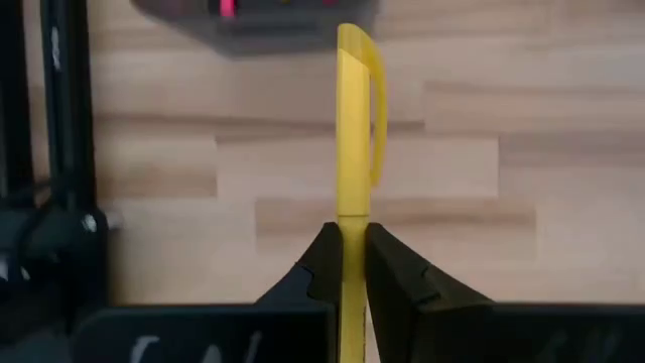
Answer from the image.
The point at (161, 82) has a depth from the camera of 24.4 cm.
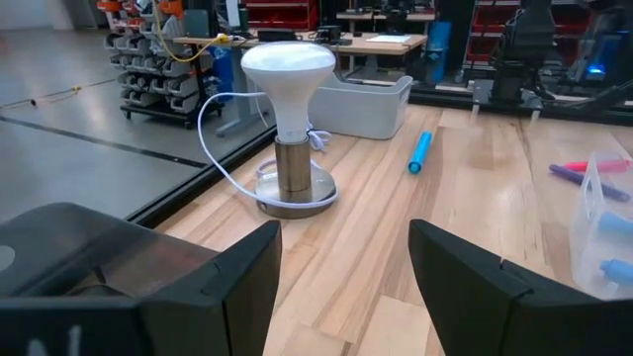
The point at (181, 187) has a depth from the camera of 40.0 cm.
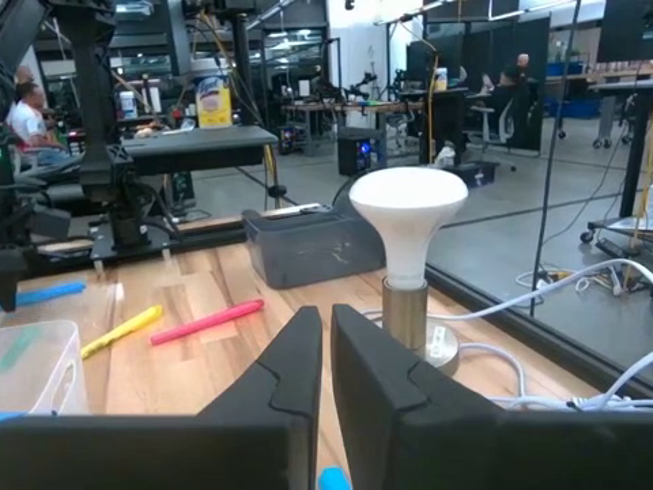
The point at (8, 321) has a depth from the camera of 51.7 cm.
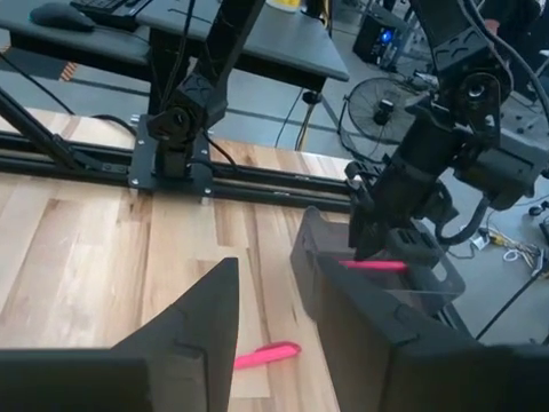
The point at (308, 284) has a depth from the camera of 46.5 cm.
